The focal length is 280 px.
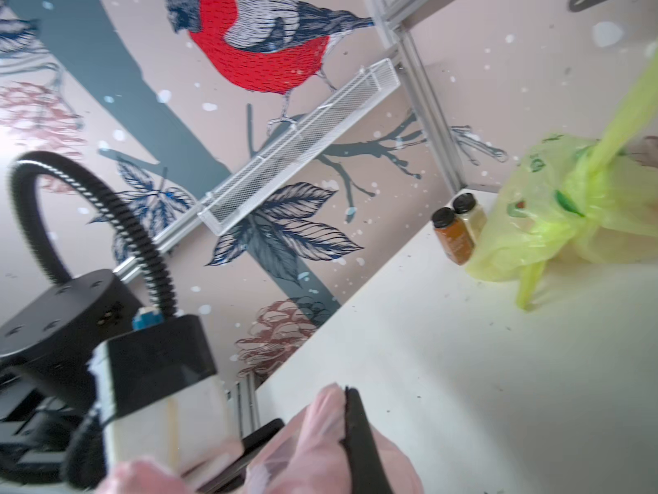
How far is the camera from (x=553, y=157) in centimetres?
29.8

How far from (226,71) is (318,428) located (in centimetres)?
62.3

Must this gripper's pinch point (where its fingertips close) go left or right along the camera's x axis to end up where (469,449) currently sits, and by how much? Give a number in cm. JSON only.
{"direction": "right", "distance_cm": 17.1}

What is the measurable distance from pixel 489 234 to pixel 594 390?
206 mm

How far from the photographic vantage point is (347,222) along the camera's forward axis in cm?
71.0

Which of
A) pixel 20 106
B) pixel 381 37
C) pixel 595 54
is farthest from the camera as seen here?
pixel 381 37

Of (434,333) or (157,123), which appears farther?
(157,123)

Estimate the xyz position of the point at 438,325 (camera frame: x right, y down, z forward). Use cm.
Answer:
(19.6, 12.9, 48.6)

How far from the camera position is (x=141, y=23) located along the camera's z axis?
0.48m

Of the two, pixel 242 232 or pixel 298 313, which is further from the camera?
pixel 298 313

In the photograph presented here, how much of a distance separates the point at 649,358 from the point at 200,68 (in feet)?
2.54

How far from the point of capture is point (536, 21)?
0.41m

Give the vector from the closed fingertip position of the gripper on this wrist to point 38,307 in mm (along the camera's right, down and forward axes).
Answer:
(-151, -21, 51)

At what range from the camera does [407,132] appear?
0.70 m

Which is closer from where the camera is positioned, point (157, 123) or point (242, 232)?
point (157, 123)

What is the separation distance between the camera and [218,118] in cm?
56.1

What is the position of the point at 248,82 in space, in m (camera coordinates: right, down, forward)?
(-0.160, -0.307, 0.560)

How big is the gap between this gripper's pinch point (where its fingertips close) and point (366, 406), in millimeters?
421

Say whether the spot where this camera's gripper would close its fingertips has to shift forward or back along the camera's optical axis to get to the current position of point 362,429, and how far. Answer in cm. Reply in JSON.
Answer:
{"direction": "back", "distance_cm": 2.2}

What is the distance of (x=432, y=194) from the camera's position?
2.526ft

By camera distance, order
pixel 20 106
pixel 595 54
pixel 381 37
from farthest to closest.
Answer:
1. pixel 381 37
2. pixel 20 106
3. pixel 595 54

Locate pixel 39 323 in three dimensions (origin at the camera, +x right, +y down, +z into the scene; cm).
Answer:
(-13.7, 3.4, 13.8)

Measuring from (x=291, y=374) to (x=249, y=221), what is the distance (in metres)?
0.33

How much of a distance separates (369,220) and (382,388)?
1.282 ft

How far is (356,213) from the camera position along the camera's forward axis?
712 mm

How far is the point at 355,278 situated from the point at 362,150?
0.31 meters

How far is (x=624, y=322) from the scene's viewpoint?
1.075 ft
